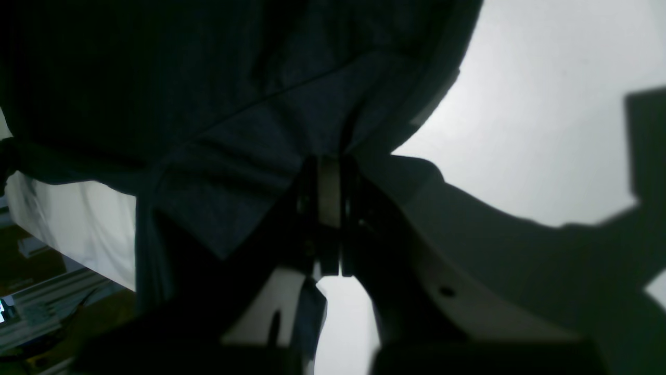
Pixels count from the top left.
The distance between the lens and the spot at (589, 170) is 0.102 m.
